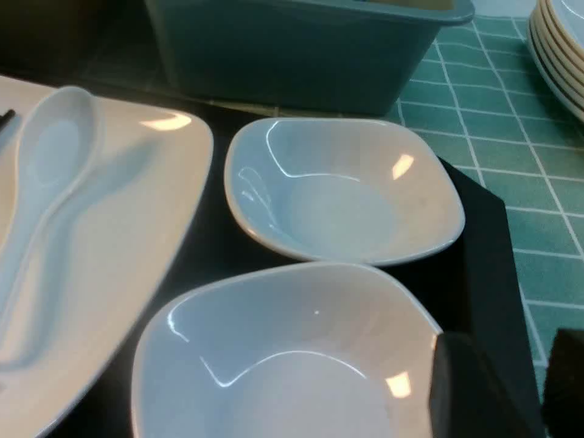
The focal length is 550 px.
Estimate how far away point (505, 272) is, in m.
0.263
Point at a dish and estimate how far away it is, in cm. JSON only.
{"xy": [343, 196], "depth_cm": 33.1}
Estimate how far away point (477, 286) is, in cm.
25.4
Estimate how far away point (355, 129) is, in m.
0.338
